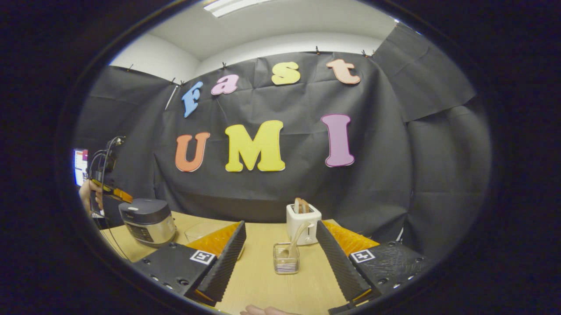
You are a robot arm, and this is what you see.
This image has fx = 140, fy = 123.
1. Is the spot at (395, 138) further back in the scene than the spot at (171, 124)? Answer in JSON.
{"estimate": false}
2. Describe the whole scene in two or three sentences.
A fisheye view looks over a light wooden table with a dark rice-cooker-like appliance, a white toaster and a small clear container on it, with black gripper jaws in the foreground. Behind the table hangs a black cloth decorated with large colourful letters. Part of a person's hand shows at the bottom edge.
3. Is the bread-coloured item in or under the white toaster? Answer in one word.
In
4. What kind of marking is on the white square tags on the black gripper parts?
The white tags carry a black, blocky marker pattern.
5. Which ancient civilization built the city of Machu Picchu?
The Inca built Machu Picchu.
